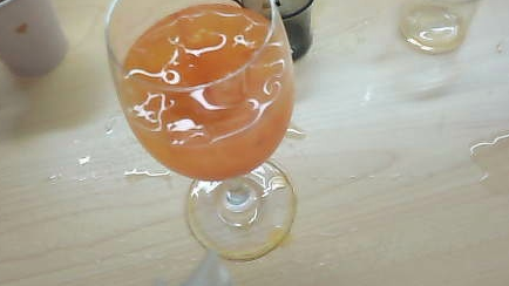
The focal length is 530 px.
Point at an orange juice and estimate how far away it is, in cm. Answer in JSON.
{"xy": [205, 92], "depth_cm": 19.7}
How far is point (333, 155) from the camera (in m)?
0.378
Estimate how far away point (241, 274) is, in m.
0.344
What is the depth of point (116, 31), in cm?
21.5
